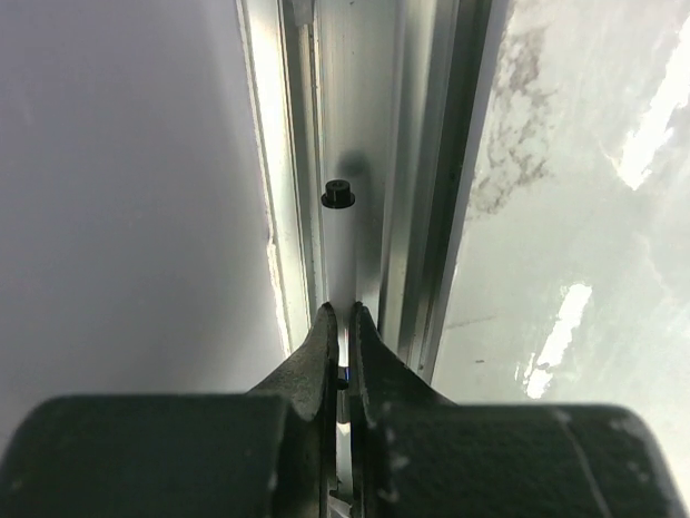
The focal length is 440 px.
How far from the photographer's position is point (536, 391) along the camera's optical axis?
0.103 meters

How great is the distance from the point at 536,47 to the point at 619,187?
26 millimetres

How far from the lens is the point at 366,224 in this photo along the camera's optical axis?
0.131 m

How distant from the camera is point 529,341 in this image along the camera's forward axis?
0.092m

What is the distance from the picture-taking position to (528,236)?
0.076m

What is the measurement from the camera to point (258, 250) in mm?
144

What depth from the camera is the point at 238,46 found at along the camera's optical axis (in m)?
0.107

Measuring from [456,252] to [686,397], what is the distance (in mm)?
64

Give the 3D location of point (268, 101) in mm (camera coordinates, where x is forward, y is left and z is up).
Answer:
(118, 20, 42)

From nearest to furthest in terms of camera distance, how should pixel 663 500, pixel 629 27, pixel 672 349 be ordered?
pixel 663 500 → pixel 629 27 → pixel 672 349

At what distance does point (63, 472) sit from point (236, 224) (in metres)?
0.098

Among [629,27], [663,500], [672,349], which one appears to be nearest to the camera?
[663,500]

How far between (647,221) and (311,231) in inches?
3.74

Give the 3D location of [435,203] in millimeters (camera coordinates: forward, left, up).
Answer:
(97, -20, 12)

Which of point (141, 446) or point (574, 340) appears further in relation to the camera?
point (574, 340)

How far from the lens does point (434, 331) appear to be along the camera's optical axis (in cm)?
10.1

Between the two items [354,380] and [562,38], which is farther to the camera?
[354,380]

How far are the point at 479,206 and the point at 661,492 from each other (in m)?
0.051

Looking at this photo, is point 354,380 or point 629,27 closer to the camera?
point 629,27

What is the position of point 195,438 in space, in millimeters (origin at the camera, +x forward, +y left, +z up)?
(33, 11, -13)

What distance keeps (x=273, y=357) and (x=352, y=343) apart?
75mm

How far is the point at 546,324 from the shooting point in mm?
88

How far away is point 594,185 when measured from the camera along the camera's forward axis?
68 mm
